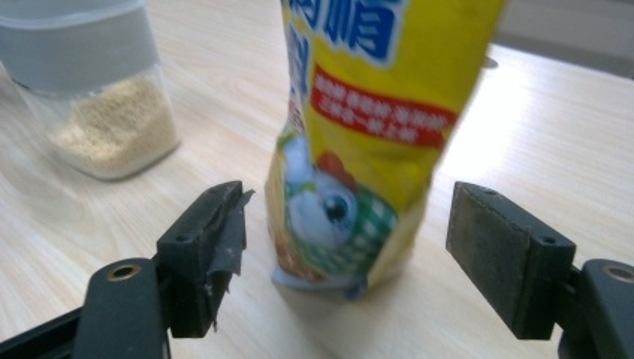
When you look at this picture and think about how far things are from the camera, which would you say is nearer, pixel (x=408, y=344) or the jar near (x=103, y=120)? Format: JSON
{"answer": "pixel (x=408, y=344)"}

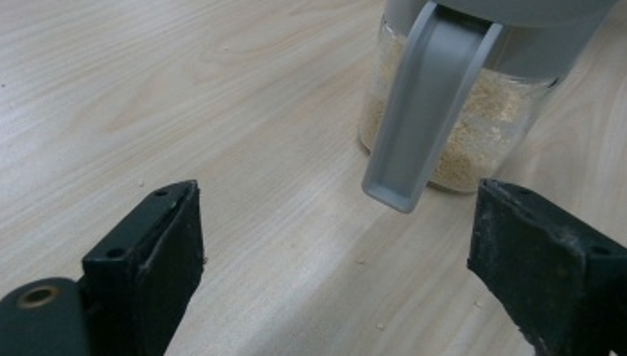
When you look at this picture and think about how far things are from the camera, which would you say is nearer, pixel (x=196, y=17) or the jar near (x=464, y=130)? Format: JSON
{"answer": "jar near (x=464, y=130)"}

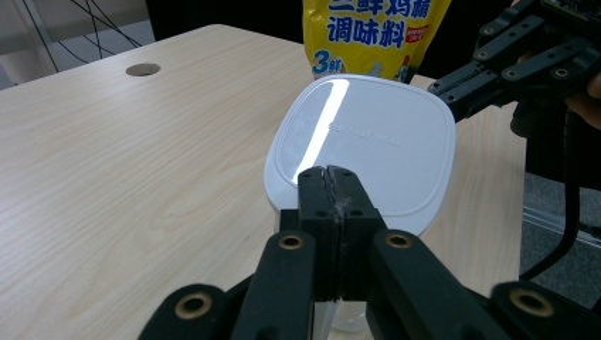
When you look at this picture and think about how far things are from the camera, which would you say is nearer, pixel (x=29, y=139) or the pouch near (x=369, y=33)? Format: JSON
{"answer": "pouch near (x=369, y=33)"}

